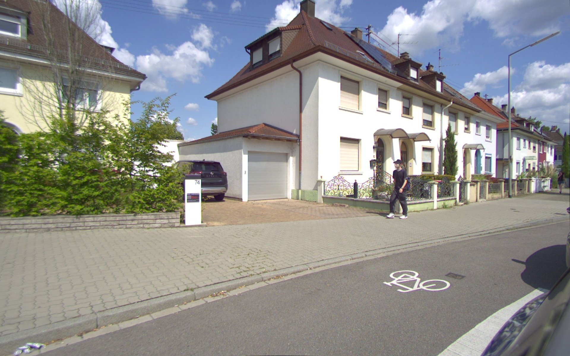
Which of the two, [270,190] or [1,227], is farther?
[270,190]

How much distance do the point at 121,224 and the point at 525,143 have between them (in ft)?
144

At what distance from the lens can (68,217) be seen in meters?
6.14

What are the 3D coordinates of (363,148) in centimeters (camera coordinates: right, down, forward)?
(416, -127, 1491)

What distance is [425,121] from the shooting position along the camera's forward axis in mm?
20166

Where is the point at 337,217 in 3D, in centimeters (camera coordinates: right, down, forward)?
(169, 123, 878)

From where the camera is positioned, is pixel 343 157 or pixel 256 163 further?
pixel 343 157

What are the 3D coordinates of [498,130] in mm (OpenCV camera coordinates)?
(21004, -4119, 28563)

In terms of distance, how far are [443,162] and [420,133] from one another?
4.71 metres

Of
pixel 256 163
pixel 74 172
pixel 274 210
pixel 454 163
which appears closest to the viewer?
pixel 74 172

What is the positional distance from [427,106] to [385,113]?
5.62m

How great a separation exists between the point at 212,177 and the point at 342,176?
6.00 m

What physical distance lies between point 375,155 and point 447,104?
9.52 m

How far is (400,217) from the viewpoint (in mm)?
9083

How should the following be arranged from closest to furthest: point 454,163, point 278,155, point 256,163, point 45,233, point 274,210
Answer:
point 45,233
point 274,210
point 256,163
point 278,155
point 454,163

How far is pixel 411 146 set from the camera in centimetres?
1817

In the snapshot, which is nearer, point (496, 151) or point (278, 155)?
point (278, 155)

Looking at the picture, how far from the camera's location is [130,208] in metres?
6.59

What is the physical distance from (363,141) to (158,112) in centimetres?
1082

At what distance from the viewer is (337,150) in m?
13.6

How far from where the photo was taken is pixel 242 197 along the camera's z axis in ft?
40.9

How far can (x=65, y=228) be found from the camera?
6.13 m

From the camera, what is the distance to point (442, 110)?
20715 mm
